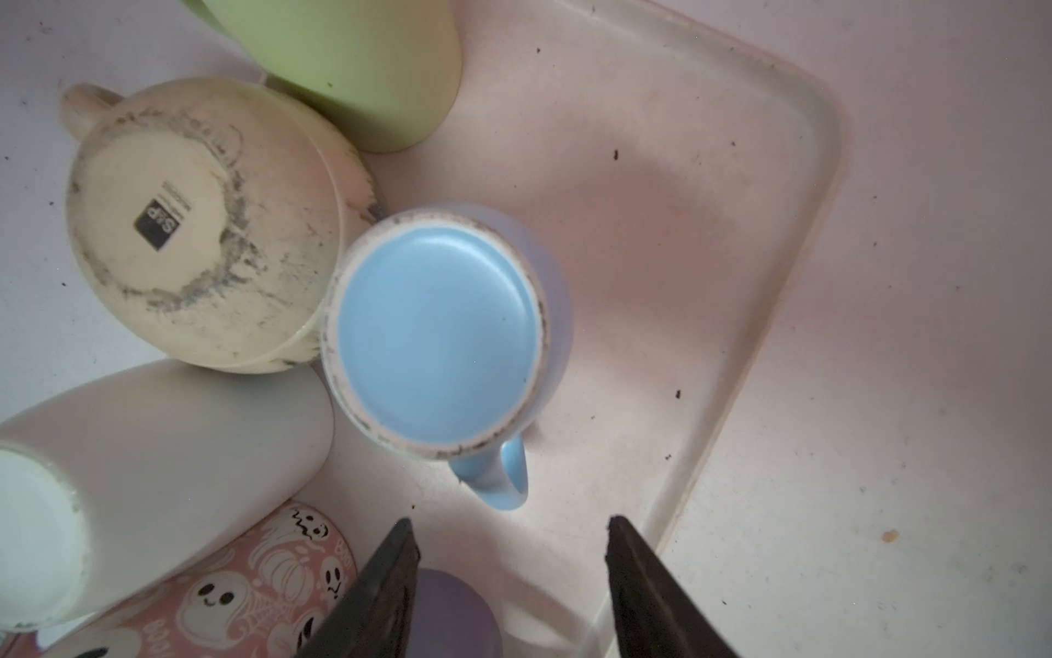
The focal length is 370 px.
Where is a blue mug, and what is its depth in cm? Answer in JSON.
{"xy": [447, 325], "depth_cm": 9.1}
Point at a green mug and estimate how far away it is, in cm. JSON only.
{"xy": [367, 58], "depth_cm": 12.8}
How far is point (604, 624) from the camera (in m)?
0.197
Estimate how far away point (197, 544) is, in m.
0.131
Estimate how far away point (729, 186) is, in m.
0.179
